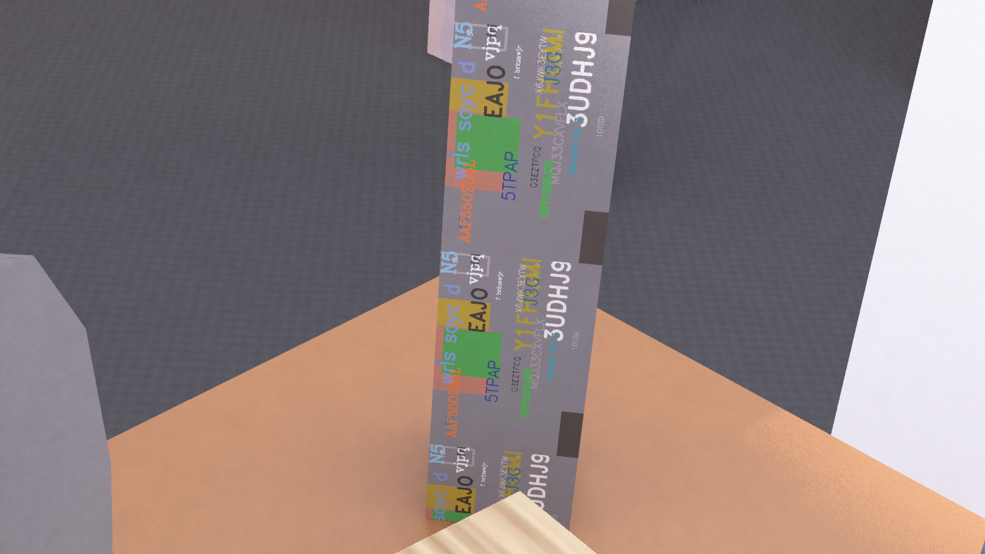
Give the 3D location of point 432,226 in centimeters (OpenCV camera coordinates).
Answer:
(-7.9, -6.6, 199.3)

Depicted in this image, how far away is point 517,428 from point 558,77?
0.333 ft

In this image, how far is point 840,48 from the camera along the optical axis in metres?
2.593

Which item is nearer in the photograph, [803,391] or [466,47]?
[466,47]

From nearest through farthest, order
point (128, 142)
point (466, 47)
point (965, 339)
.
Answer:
point (466, 47)
point (965, 339)
point (128, 142)

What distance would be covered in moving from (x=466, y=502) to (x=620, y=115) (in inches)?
4.88

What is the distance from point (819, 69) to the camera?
8.239ft

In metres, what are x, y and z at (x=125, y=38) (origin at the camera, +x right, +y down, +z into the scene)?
(-0.584, -0.380, 2.428)

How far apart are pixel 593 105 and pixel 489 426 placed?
9.7cm

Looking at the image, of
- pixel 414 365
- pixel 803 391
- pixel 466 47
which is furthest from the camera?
pixel 803 391

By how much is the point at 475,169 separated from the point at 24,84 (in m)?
2.039

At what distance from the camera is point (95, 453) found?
0.174 meters

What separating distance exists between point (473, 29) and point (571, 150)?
3.8 cm

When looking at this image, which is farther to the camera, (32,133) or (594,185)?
(32,133)

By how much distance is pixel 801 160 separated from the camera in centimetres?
222.6

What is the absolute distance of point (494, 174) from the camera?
363 mm

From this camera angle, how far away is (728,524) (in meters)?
0.429

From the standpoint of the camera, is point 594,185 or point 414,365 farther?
point 414,365

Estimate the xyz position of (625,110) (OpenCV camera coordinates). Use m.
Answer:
(0.204, -0.254, 2.328)

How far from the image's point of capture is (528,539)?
340 mm

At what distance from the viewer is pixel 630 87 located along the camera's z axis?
240.0 centimetres

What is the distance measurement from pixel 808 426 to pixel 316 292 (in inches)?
55.36

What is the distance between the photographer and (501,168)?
0.362 m
